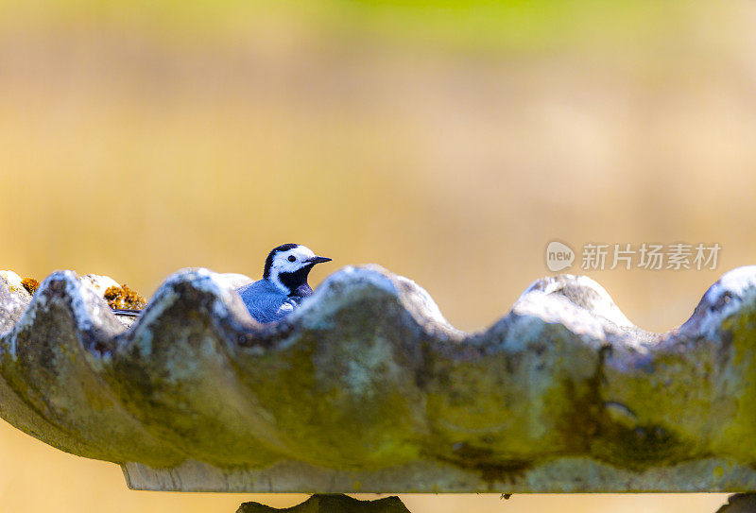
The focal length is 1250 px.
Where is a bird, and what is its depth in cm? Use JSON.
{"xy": [281, 282], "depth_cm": 64.0}
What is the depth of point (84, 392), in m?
0.488
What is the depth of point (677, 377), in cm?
45.0
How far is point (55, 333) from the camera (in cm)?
48.4
